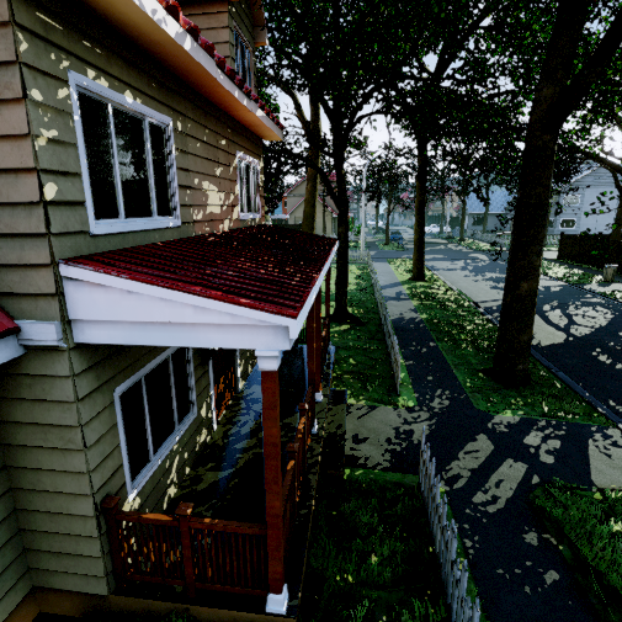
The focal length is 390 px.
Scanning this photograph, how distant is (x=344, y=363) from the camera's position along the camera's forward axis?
37.2 ft

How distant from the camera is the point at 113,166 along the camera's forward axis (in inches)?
161

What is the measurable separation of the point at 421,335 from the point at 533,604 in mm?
9909

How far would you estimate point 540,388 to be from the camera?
33.3ft

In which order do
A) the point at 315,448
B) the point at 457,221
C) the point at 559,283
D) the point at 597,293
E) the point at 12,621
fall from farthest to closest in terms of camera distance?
the point at 457,221, the point at 559,283, the point at 597,293, the point at 315,448, the point at 12,621

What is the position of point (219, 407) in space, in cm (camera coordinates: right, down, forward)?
(-180, 188, 766)

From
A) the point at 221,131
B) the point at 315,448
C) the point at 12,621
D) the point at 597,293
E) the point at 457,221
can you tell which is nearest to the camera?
the point at 12,621

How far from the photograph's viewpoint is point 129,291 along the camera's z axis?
3249 millimetres

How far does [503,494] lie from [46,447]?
6.36 m

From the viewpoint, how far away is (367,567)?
487cm

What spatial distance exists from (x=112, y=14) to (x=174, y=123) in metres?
1.69

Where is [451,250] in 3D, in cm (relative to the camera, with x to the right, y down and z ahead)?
(1480, -639, 4233)

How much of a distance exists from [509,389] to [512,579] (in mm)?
5866

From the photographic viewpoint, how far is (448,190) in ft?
166

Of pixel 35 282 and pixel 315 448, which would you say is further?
pixel 315 448

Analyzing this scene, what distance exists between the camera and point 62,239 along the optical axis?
3.30 meters

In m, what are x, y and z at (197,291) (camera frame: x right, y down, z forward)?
(-0.93, -0.16, 3.18)

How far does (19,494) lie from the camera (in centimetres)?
388

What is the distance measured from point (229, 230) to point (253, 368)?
3781mm

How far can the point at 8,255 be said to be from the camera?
3227mm

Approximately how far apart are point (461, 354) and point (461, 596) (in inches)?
363

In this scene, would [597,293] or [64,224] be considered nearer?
[64,224]
